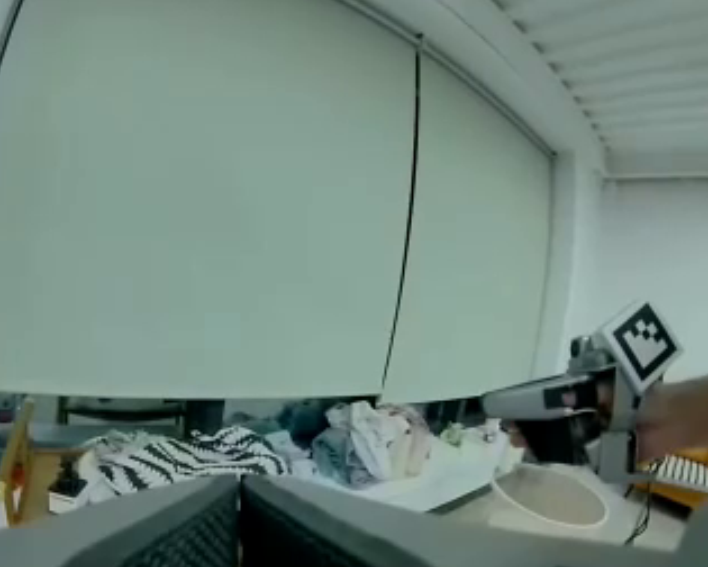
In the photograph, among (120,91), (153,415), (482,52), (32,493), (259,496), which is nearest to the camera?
(259,496)

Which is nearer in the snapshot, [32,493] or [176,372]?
[32,493]

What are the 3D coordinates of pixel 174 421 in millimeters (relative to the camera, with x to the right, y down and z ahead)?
(-898, 727, 1495)

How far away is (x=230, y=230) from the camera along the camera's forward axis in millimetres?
1146

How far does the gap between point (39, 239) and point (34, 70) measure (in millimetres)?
573

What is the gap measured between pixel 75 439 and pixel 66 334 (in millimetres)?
722

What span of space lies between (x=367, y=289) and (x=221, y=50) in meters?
1.15

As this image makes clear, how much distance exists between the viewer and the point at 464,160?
2016 mm

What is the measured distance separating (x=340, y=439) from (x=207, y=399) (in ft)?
2.20

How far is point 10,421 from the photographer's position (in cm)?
89.9

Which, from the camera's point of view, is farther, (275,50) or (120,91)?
(275,50)

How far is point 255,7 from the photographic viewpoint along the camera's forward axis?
1155 mm

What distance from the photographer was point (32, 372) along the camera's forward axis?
72.1 cm

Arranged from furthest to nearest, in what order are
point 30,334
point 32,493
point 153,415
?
1. point 153,415
2. point 30,334
3. point 32,493

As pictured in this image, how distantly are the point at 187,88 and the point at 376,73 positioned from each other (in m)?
0.93

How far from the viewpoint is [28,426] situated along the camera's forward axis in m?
0.54

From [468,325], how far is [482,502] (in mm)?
1245

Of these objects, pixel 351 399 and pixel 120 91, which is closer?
pixel 120 91

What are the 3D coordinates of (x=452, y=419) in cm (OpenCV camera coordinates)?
(70.4, 90.1, 228.9)

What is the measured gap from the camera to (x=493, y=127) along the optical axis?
224.2cm

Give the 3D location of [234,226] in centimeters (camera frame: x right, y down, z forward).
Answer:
(-41.4, -21.2, 115.6)

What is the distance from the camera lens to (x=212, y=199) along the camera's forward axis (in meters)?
1.10

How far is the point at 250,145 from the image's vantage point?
1.18 metres
